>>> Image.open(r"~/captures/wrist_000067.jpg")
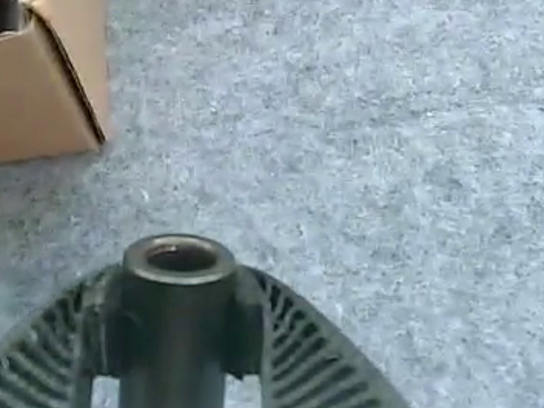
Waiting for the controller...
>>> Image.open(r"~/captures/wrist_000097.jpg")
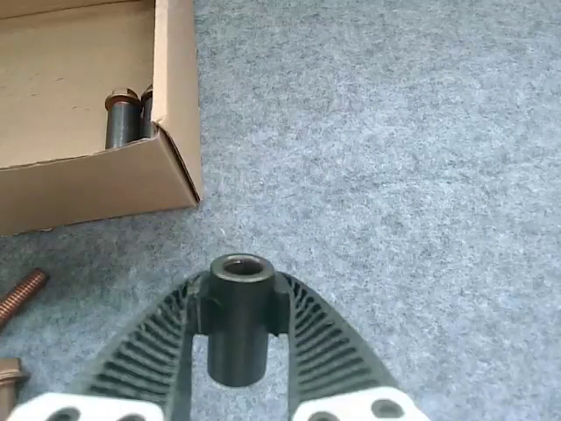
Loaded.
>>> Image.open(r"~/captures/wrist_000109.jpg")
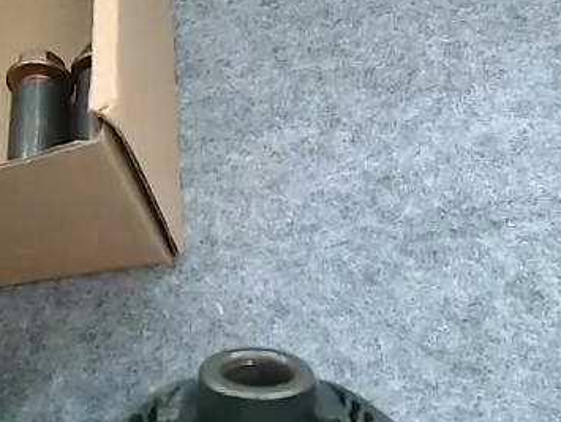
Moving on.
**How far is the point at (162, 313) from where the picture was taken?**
20.5 cm

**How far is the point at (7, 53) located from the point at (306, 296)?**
14.7 cm

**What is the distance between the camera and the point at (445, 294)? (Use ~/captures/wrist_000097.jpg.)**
18.1 cm

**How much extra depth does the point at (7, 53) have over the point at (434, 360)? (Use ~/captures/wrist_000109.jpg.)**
8.2 cm

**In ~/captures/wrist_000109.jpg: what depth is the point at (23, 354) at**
20.4 cm

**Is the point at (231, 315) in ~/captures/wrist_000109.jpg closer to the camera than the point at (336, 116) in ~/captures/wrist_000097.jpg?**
Yes

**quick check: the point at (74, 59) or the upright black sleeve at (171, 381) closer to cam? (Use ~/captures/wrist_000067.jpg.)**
The upright black sleeve at (171, 381)

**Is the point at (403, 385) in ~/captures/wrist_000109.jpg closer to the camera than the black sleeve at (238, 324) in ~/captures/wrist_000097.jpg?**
No

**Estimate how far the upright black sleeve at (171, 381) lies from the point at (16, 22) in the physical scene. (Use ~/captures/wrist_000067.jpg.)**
14.0 cm

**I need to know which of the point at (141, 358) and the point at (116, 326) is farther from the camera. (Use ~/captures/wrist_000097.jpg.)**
The point at (116, 326)

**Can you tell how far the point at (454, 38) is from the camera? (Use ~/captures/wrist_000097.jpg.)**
26.2 cm

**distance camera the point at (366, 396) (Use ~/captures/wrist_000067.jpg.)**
9.5 cm

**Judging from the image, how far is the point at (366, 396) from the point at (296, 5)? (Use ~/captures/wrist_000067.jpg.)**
16.2 cm

